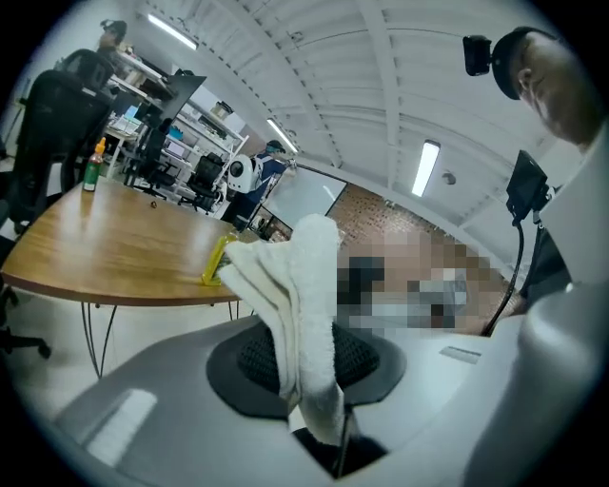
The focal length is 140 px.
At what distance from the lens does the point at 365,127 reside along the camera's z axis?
6.655ft

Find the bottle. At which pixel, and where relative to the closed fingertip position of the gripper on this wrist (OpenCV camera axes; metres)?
(215, 262), offset (-0.231, 0.001, 0.219)

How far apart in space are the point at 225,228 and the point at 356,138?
3010 mm

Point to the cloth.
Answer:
[303,295]

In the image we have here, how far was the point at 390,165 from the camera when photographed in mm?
2268

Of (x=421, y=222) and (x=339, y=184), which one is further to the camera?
(x=421, y=222)

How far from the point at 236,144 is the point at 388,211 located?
4066 millimetres

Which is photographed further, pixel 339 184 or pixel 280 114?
pixel 280 114

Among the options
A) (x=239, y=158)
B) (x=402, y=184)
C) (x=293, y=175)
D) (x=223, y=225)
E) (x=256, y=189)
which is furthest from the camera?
(x=402, y=184)

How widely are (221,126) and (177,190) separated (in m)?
1.719

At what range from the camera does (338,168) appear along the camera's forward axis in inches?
146.36

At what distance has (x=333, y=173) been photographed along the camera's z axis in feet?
12.268

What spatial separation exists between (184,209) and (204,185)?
8.761 ft

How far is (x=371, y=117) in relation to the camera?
1737mm

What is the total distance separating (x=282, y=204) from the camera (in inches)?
84.94

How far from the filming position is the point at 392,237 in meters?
2.723

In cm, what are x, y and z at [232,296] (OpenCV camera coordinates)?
(-20.5, 15.9, 37.6)

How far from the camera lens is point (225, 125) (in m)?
2.387

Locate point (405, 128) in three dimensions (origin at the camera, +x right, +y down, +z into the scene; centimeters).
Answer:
(147.7, -163.4, 150.2)
